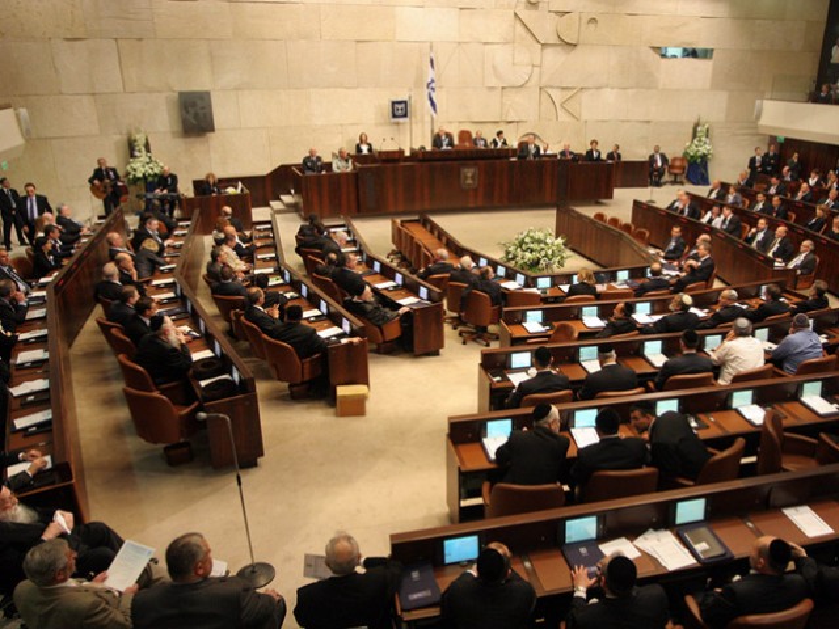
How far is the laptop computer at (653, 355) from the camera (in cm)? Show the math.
Opposite edges: (657, 339), (657, 368)
True size ≈ 30.1 cm
Apparent size = 368 − 339 = 29 px
Focal length ≈ 660 px
Depth = focal length × true size ÷ apparent size = 660 × 30.1 ÷ 29 = 685.0 cm
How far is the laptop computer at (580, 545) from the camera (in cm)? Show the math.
Opposite edges: (591, 515), (591, 576)
True size ≈ 37.3 cm
Apparent size = 576 − 515 = 61 px
Depth = focal length × true size ÷ apparent size = 660 × 37.3 ÷ 61 = 403.6 cm
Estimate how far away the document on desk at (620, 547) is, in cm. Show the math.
Opposite edges: (598, 547), (640, 552)
True size ≈ 25.7 cm
Apparent size = √((640 − 598)² + (552 − 547)²) = 42 px
Depth = focal length × true size ÷ apparent size = 660 × 25.7 ÷ 42 = 403.9 cm
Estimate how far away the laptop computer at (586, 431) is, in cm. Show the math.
Opposite edges: (583, 409), (583, 447)
True size ≈ 31.7 cm
Apparent size = 447 − 409 = 38 px
Depth = focal length × true size ÷ apparent size = 660 × 31.7 ÷ 38 = 550.6 cm
